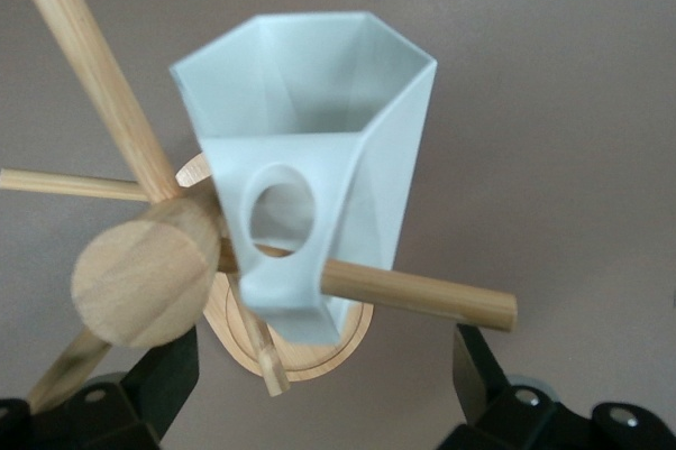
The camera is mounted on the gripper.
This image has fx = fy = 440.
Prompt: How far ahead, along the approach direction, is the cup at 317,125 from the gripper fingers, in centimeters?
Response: Around 2 cm forward.

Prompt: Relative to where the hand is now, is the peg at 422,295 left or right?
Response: Pretty sure it's right.

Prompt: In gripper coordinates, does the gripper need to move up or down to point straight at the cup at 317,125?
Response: It's up in the gripper's frame.

